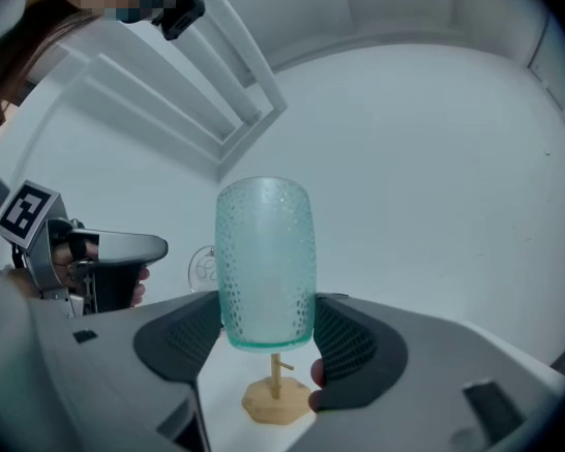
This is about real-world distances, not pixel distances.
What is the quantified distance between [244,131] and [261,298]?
44.33 inches

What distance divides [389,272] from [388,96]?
0.896 meters

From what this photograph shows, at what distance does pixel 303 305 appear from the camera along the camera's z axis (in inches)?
3.31

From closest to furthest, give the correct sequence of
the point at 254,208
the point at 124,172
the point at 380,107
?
the point at 254,208, the point at 124,172, the point at 380,107

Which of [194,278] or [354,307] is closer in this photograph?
[354,307]

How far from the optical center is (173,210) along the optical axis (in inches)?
24.80

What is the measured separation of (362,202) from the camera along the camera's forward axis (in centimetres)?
61.5

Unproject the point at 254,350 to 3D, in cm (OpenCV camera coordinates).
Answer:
(-1.4, 6.8, 7.2)

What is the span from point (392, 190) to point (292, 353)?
729mm

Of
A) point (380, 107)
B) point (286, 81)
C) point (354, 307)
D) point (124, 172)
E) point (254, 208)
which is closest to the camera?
point (354, 307)

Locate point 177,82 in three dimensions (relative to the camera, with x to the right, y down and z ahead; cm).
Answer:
(-55.7, -78.8, 53.9)

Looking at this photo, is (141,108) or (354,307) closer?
(354,307)

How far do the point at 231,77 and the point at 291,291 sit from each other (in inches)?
39.91

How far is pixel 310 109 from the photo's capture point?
77.9 centimetres

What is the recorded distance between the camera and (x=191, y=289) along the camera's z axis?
0.645 m

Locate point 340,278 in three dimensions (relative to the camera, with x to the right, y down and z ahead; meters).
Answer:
(0.235, 0.211, 0.599)

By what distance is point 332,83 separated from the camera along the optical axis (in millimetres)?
754

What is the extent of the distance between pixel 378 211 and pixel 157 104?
120.2cm

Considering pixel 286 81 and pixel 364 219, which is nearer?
pixel 364 219

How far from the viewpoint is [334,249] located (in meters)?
0.627

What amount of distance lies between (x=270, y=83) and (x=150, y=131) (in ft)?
2.228

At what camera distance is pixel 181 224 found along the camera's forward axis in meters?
0.664

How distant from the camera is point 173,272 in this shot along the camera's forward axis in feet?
1.921
